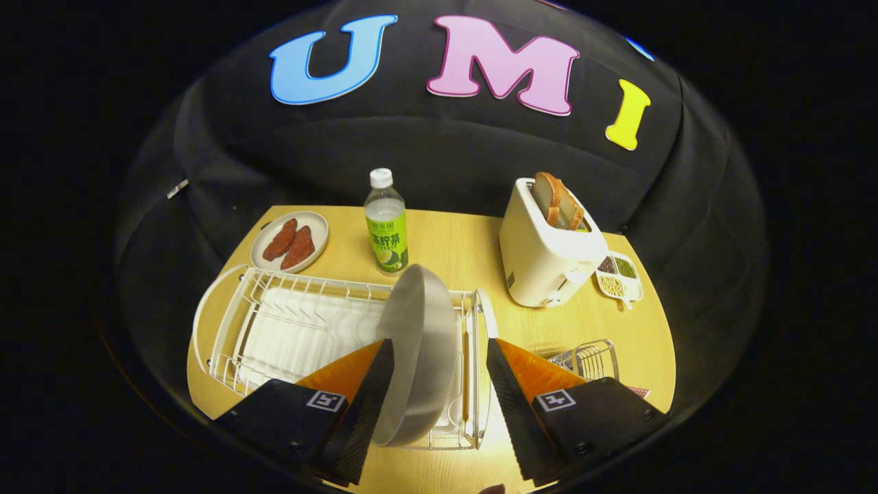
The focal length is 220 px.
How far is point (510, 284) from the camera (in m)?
0.351
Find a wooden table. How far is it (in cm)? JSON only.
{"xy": [467, 239], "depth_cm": 45.1}
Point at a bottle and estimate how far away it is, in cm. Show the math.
Location: (386, 222)
Edge pixels: (366, 223), (405, 218)
Apparent size = sqrt((405 - 366)^2 + (223 - 218)^2) = 39 px
Real size ≈ 5.3 cm
Distance = focal length * real size / apparent size = 220 * 5.3 / 39 = 29.9 cm
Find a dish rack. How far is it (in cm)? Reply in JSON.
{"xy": [274, 328], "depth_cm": 26.6}
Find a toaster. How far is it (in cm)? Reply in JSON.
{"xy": [549, 250], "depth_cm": 26.0}
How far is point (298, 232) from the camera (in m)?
0.400
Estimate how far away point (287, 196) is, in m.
0.512
